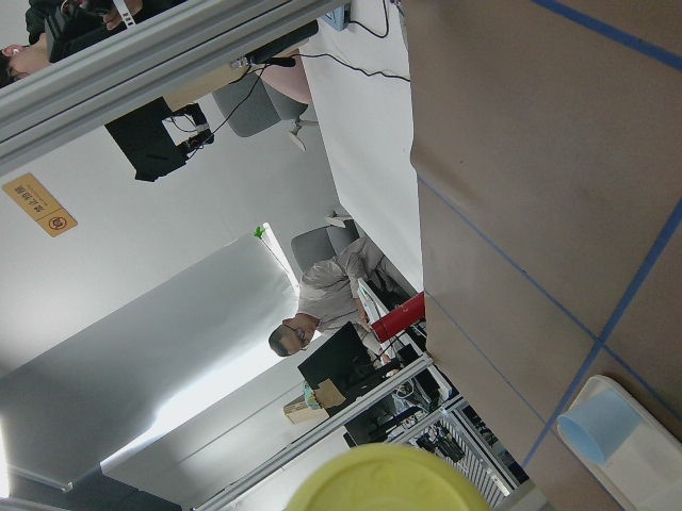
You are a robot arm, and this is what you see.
point (x=617, y=301) vs point (x=312, y=441) closest: point (x=617, y=301)
less depth (point (x=302, y=48) vs point (x=552, y=462)): point (x=552, y=462)
point (x=534, y=373) depth value: 35.3 inches
point (x=273, y=464) vs point (x=482, y=80) nearer: point (x=482, y=80)
spatial distance point (x=302, y=48) to point (x=617, y=301): 41.9 inches
